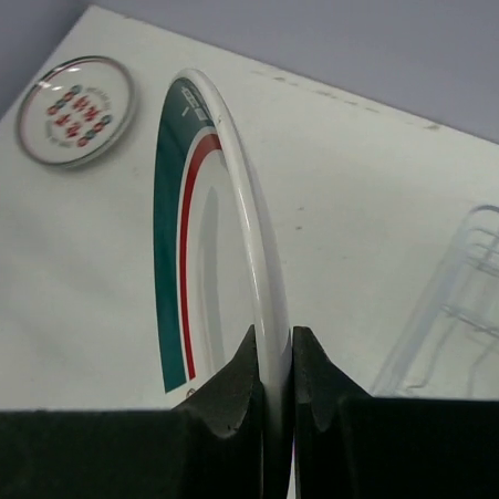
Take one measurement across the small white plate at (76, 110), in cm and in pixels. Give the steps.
Real size ~ 20.0 cm
Edge pixels: (31, 156), (122, 65)
Size in pixels = sqrt((122 - 31)**2 + (156 - 65)**2) = 129 px
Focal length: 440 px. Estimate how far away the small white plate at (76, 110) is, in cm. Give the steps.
Depth = focal length * real size / size in pixels = 440 * 20.0 / 129 = 68.2 cm
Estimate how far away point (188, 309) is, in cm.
24.3
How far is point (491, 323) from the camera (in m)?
0.467
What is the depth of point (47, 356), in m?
0.567
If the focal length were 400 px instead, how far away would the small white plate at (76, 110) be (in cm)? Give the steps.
Depth = focal length * real size / size in pixels = 400 * 20.0 / 129 = 62.0 cm
